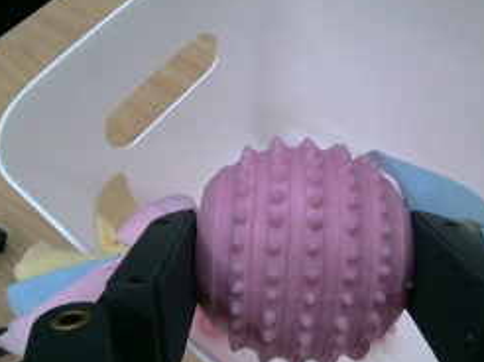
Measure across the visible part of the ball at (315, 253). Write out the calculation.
Physical span ≈ 4.7 cm
Edges: (197, 253), (412, 253)
Span in the image = 412 − 197 = 215 px
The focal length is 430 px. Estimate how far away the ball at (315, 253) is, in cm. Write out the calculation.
Distance = focal length × physical span ÷ span in the image = 430 × 4.7 ÷ 215 = 9.4 cm
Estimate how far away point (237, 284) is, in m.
0.09
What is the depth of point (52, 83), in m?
0.17
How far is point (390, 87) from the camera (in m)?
0.24
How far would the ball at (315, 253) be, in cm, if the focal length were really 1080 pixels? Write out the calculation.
Distance = focal length × physical span ÷ span in the image = 1080 × 4.7 ÷ 215 = 23.6 cm
